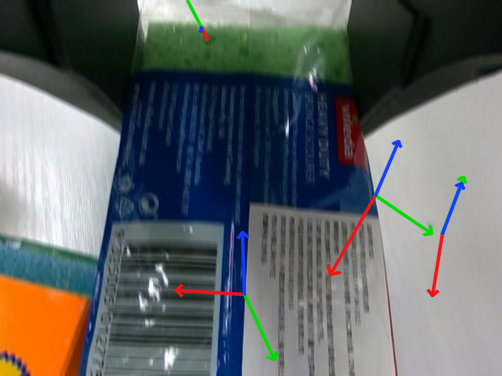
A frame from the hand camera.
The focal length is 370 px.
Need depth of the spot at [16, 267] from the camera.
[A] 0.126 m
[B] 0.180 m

[A]

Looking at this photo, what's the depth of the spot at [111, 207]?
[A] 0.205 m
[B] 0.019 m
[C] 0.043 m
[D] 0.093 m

[D]

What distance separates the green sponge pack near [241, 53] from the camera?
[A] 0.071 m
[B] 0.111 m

[B]

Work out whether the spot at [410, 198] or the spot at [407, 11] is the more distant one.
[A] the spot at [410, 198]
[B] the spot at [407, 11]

[A]

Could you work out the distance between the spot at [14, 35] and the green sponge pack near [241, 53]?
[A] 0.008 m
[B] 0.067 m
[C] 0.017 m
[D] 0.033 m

[B]

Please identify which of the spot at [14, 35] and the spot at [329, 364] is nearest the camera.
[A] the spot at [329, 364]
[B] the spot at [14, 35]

[B]

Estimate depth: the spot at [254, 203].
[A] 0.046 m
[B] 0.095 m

[B]

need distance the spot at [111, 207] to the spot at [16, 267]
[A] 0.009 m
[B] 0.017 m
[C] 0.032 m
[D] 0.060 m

[D]

